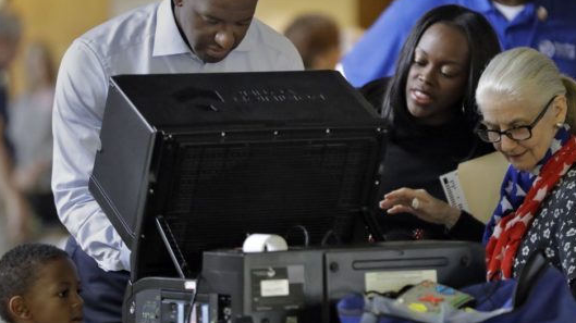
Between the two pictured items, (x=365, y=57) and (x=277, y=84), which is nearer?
(x=277, y=84)

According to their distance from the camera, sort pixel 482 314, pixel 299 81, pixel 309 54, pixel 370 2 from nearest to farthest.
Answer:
pixel 482 314 → pixel 299 81 → pixel 309 54 → pixel 370 2

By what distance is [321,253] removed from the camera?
333cm

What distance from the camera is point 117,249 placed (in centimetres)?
414

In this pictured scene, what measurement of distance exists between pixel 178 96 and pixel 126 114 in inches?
3.6

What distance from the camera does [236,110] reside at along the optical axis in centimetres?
357

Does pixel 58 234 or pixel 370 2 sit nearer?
pixel 58 234

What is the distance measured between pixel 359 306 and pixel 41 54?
994 centimetres

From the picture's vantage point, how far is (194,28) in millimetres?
4183

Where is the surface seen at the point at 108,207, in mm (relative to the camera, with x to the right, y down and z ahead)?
(-320, 82, 3821)

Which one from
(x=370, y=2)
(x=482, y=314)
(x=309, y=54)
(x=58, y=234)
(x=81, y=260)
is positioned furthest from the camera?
(x=370, y=2)

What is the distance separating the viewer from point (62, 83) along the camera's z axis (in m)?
4.30

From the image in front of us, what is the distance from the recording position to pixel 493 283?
3.44 meters

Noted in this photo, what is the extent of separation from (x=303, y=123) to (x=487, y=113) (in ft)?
1.69

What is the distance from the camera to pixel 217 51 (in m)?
4.17

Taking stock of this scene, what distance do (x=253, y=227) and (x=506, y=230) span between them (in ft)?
2.04

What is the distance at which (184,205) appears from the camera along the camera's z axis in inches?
140

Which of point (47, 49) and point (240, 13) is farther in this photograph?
point (47, 49)

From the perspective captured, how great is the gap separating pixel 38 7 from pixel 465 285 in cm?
1152

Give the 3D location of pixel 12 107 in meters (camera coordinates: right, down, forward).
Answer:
(-1.68, -0.33, 13.09)

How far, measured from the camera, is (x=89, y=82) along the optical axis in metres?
4.27

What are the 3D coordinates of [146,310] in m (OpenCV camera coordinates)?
(-0.24, 0.26, 3.69)

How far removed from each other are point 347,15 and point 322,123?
1088 cm
